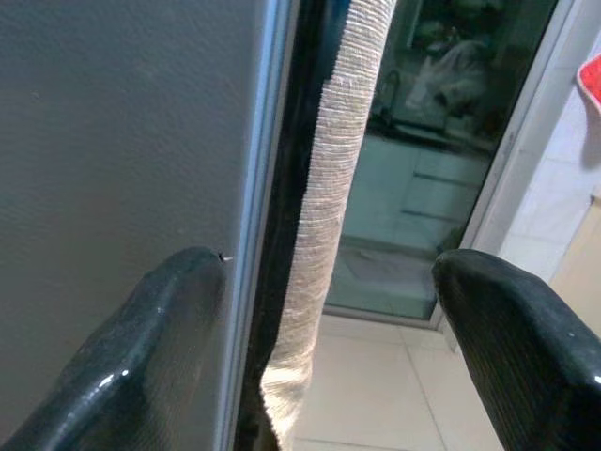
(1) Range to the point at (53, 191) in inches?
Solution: Approximately 4.2 inches
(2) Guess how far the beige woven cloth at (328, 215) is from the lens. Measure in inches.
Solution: Approximately 5.3 inches
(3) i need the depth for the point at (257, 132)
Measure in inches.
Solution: Approximately 4.7 inches
